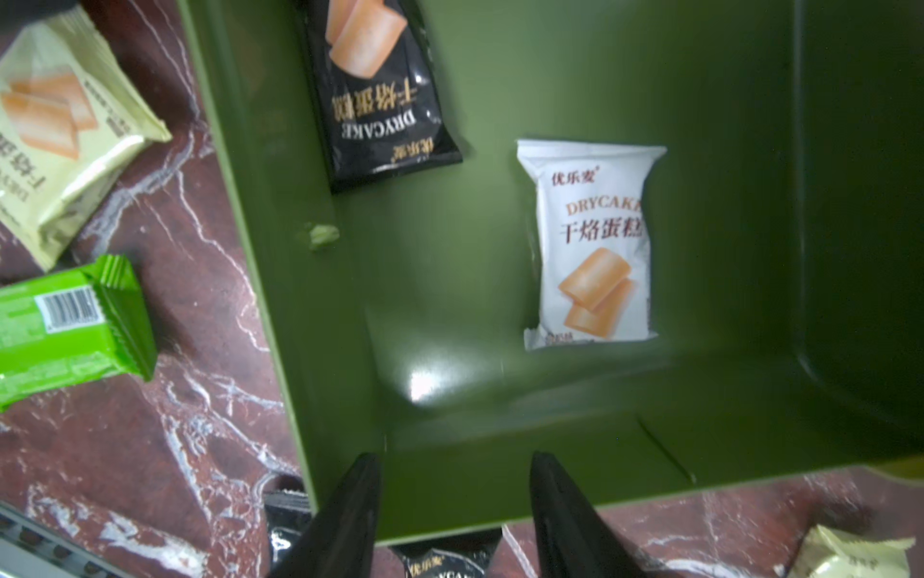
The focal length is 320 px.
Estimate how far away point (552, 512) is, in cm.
7.6
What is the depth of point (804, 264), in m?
0.14
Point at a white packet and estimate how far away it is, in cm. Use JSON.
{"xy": [595, 294], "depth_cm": 12.5}
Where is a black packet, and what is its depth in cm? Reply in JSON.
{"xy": [380, 115], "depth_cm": 12.0}
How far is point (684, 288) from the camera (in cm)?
14.5
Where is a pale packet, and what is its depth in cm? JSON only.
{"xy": [78, 123], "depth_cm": 11.8}
